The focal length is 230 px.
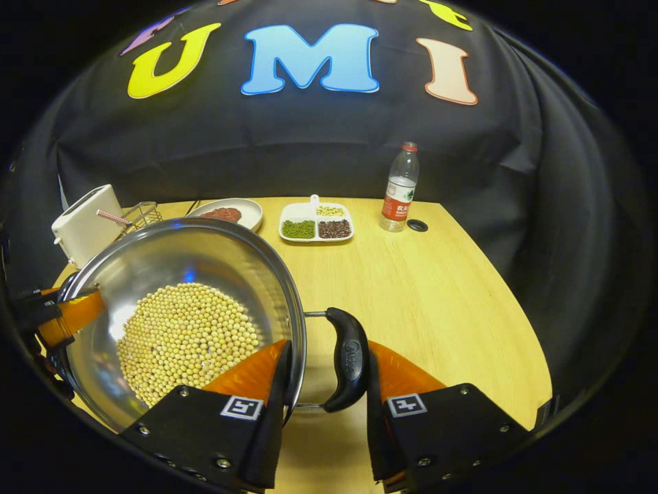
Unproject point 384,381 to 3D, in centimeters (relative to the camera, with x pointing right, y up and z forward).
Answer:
(2.7, -7.0, 8.3)

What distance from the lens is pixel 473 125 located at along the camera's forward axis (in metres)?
0.43

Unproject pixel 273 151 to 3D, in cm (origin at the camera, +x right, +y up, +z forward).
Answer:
(-14.4, 28.7, 52.4)

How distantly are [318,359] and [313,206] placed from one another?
0.41 metres

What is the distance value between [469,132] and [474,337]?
0.59m

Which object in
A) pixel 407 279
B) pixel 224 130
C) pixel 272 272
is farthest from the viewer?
pixel 224 130

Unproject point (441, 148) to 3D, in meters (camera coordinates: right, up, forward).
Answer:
(0.318, 0.313, 0.503)

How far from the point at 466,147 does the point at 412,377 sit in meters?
0.67

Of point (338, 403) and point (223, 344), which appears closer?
point (338, 403)

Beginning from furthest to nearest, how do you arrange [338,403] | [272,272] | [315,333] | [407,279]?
[407,279]
[315,333]
[272,272]
[338,403]

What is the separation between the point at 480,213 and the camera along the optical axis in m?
0.61

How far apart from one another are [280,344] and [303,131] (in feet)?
1.78

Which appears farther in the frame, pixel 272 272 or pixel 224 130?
pixel 224 130

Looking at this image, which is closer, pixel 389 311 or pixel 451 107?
pixel 389 311

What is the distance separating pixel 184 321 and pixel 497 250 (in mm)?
892

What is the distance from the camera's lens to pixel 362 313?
309 mm

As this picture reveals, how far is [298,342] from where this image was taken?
0.12 metres

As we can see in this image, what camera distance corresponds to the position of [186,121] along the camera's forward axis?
418 mm

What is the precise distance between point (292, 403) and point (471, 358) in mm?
284

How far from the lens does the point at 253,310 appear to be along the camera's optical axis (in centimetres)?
18.9

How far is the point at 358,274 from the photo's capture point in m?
0.38

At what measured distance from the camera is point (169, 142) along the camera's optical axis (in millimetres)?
453

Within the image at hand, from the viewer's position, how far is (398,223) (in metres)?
0.47
